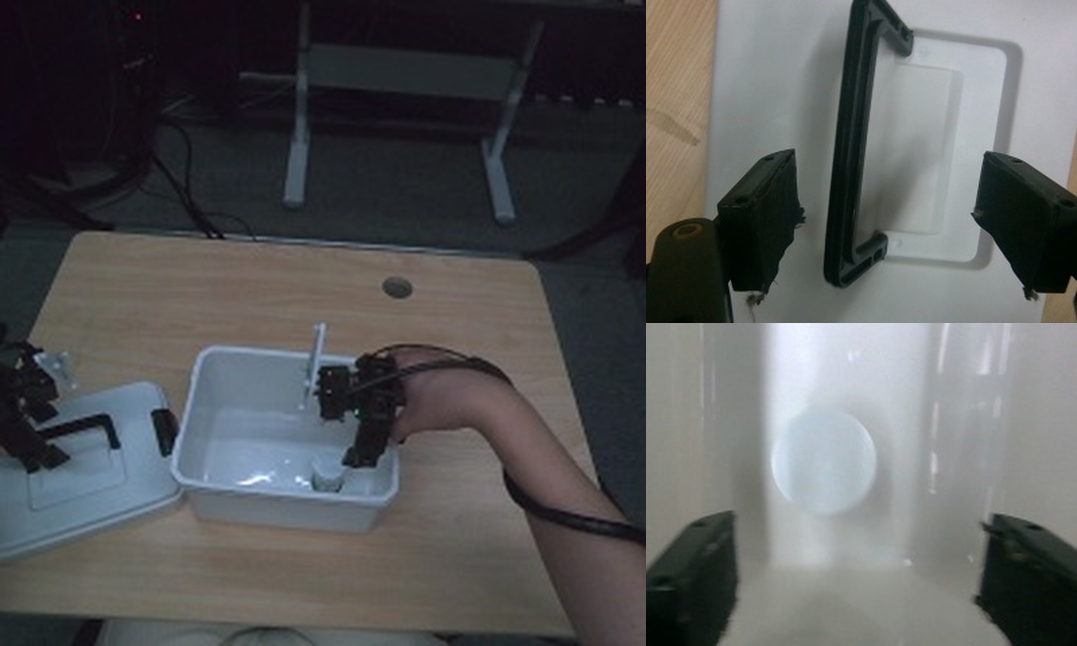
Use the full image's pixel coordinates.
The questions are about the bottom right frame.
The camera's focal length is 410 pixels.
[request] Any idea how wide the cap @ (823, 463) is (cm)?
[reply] Around 5.5 cm, I'd say.
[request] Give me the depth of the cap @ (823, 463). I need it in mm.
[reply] Looks like 211 mm.
